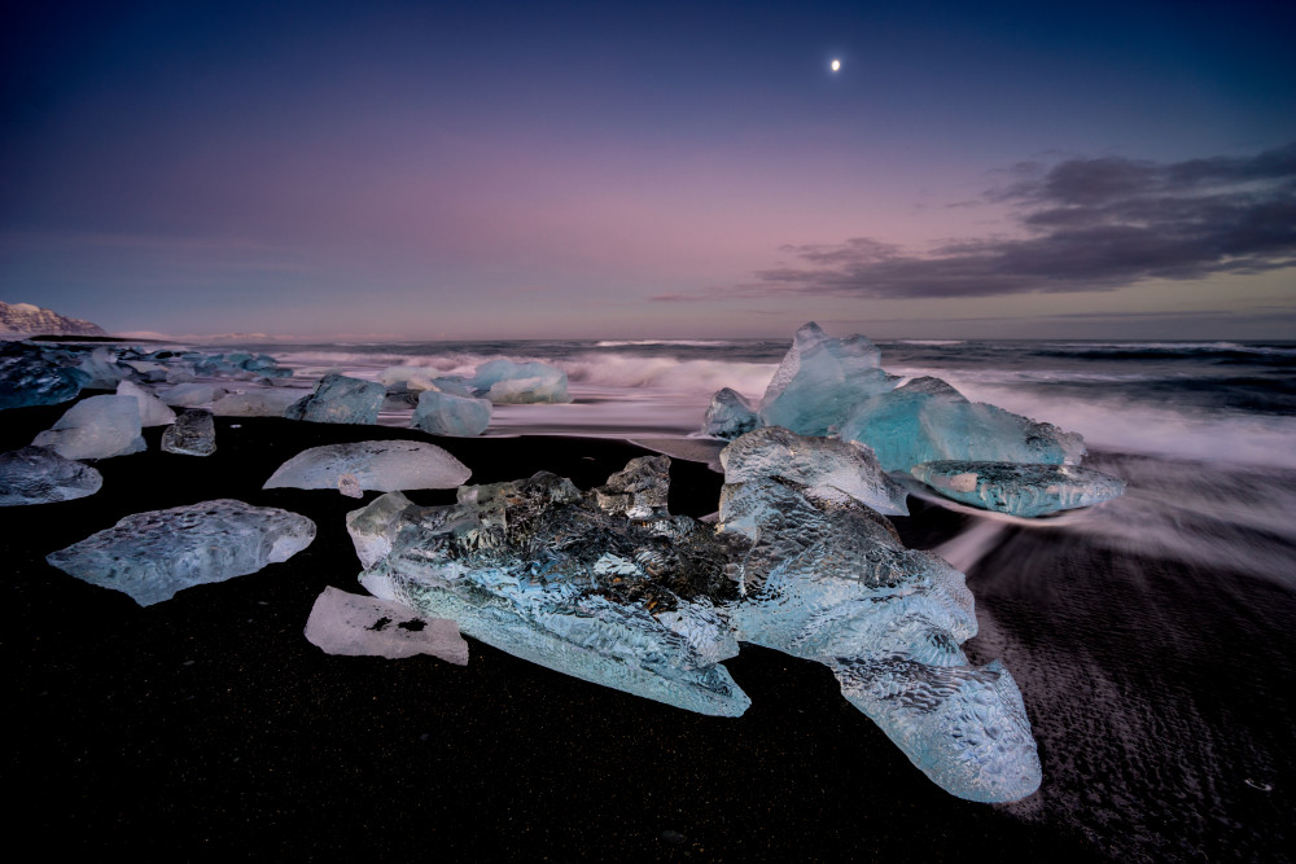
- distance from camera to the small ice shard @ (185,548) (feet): 6
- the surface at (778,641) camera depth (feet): 6
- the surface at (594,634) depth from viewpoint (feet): 5
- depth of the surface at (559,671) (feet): 5
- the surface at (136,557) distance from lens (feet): 6
